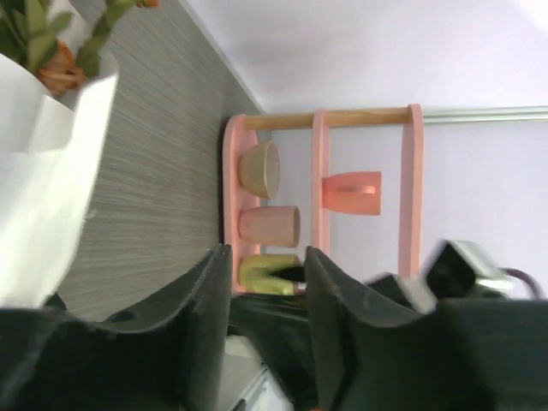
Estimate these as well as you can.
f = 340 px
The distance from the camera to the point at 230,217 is 63.3 centimetres.
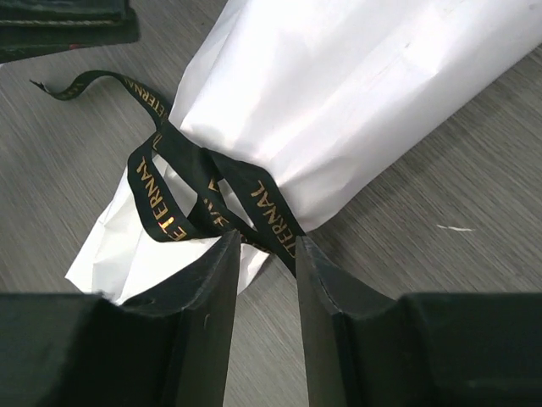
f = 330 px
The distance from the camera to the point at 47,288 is 31.8 centimetres.
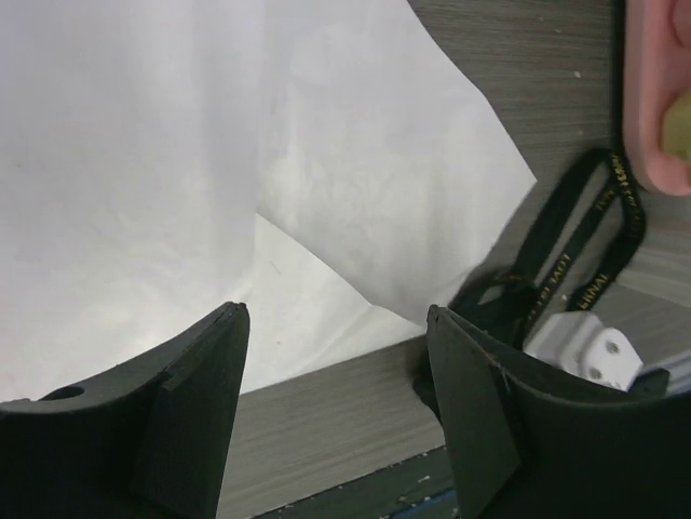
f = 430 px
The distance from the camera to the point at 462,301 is 37.3 centimetres.
